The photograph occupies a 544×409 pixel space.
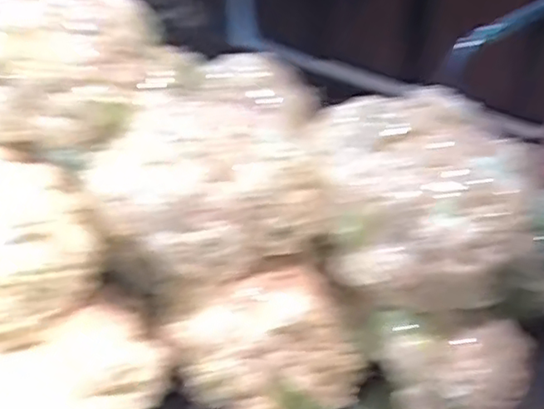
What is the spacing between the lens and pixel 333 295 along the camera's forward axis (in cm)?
61.7

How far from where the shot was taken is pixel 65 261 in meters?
0.591

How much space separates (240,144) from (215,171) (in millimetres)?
36

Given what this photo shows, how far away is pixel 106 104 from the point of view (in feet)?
1.951

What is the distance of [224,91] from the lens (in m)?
0.775

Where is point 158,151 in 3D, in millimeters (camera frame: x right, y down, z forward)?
(-103, -48, 563)

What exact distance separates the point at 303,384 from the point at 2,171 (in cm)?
36.7

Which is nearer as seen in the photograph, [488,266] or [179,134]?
[488,266]

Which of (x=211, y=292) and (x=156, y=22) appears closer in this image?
(x=211, y=292)

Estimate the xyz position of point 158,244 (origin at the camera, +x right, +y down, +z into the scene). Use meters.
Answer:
(-0.103, 0.037, 0.566)

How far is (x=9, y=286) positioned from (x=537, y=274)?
1.628ft

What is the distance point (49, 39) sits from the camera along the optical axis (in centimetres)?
57.4

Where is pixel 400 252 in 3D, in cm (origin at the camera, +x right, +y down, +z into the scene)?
(10.9, 4.0, 52.5)

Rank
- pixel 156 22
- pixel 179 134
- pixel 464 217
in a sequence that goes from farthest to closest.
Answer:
1. pixel 156 22
2. pixel 179 134
3. pixel 464 217

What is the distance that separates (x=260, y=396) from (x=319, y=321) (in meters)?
0.093

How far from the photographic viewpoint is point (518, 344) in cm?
60.9

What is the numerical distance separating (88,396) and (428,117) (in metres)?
0.413

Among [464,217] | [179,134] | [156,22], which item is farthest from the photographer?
[156,22]

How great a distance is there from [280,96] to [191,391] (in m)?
0.389

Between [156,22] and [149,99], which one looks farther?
[156,22]

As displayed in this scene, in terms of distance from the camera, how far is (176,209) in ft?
1.811

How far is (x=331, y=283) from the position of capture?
24.03 inches

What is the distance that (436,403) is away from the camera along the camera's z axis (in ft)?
1.871
